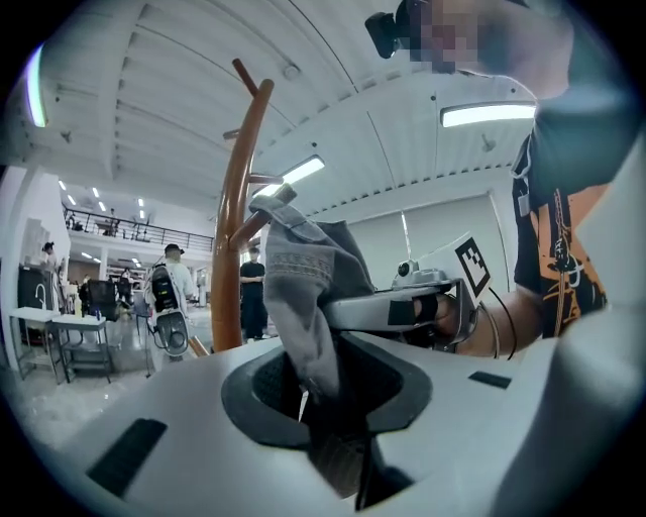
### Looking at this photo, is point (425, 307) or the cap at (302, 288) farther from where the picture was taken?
Point (425, 307).

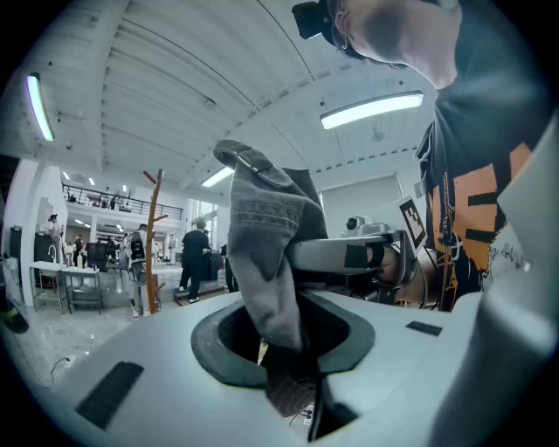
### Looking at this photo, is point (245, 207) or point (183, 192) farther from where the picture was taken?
Point (183, 192).

